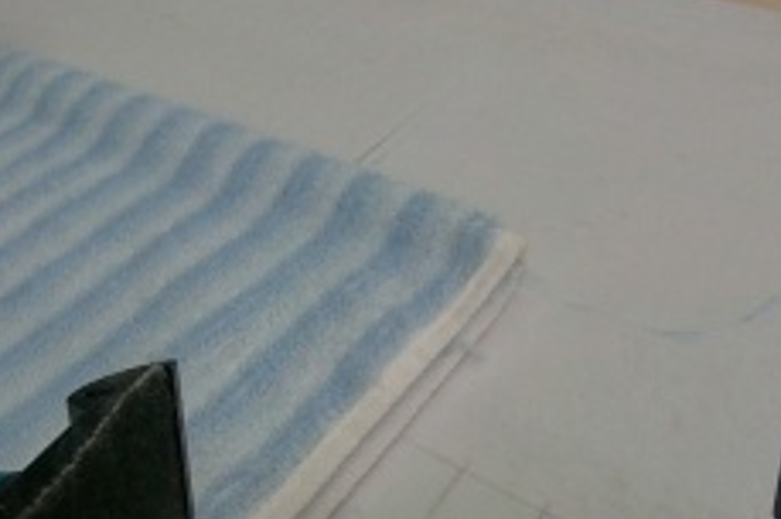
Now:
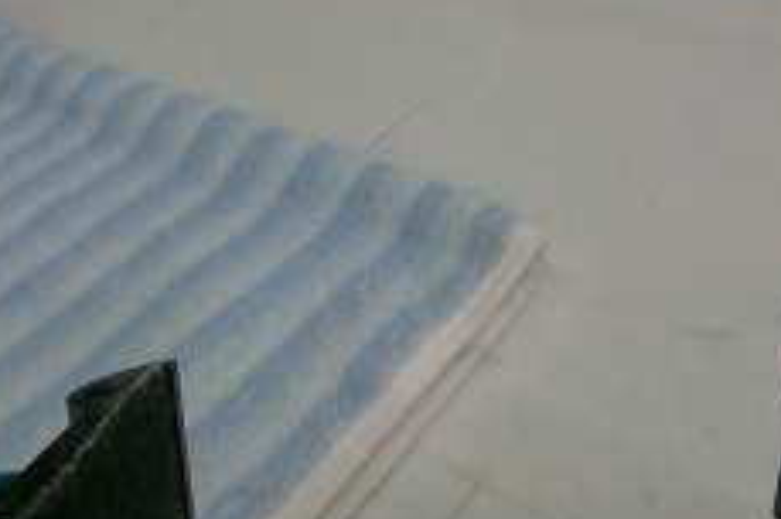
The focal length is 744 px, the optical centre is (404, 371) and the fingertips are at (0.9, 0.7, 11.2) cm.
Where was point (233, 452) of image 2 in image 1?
[230, 440]
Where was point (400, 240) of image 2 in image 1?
[388, 245]
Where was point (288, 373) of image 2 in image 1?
[282, 367]
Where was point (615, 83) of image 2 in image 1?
[591, 101]
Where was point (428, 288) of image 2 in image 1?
[415, 290]
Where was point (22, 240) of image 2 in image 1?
[24, 243]
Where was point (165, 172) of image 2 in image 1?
[163, 180]
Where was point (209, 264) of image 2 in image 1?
[206, 267]
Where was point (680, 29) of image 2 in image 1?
[652, 51]
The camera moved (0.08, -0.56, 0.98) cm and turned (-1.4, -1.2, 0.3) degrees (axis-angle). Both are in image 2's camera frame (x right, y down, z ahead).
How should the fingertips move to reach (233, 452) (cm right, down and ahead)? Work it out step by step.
Match in image 1: (230, 440)
Lens distortion: small
With the camera's turn undone = (230, 440) rotated by (1.4, 1.2, -0.3) degrees = (247, 422)
Disparity in y = 422 - 452 = -30 px
Pixels from centre = 422 - 371 = 51 px
Depth = (focal length × move down - pixels from centre × move ahead) / disparity = (744 × (-0.56) - 51 × 0.98) / (-30) = (-416.64 - 49.98) / (-30) = -466.62 / (-30) = 15.6 cm
Right of the camera = (x - centre x) × depth / focal length = (233 - 404) × 15.6 / 744 = -3.6 cm
Down from the camera = (y - centre y) × depth / focal length = (452 - 371) × 15.6 / 744 = 1.7 cm
Offset = (right, down, depth) - fingertips = (-3.6, 1.7, 15.6) - (0.9, 0.7, 11.2) = (-4.5, 1.0, 4.4) cm
Is that point where the fingertips would close? no
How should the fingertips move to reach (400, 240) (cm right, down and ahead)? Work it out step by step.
Match in image 1: (388, 245)
Lens distortion: small
With the camera's turn undone = (388, 245) rotated by (1.4, 1.2, -0.3) degrees = (403, 226)
Disparity in y = 226 - 240 = -14 px
Pixels from centre = 226 - 371 = -145 px
Depth = (focal length × move down - pixels from centre × move ahead) / disparity = (744 × (-0.56) - (-145) × 0.98) / (-14) = (-416.64 - (-142.1)) / (-14) = -274.54 / (-14) = 19.6 cm
Right of the camera = (x - centre x) × depth / focal length = (400 - 404) × 19.6 / 744 = -0.1 cm
Down from the camera = (y - centre y) × depth / focal length = (240 - 371) × 19.6 / 744 = -3.5 cm
Offset = (right, down, depth) - fingertips = (-0.1, -3.5, 19.6) - (0.9, 0.7, 11.2) = (-1.0, -4.2, 8.4) cm
Is that point where the fingertips would close? no
